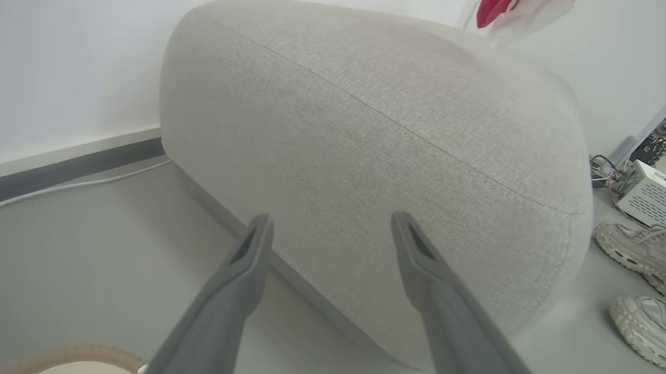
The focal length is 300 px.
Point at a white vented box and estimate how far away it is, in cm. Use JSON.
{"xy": [665, 201], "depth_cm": 97.9}
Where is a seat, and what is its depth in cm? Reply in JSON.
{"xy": [374, 150], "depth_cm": 26.9}
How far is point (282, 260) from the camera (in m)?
0.391
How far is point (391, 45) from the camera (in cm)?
35.9
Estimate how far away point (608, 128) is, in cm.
124.5
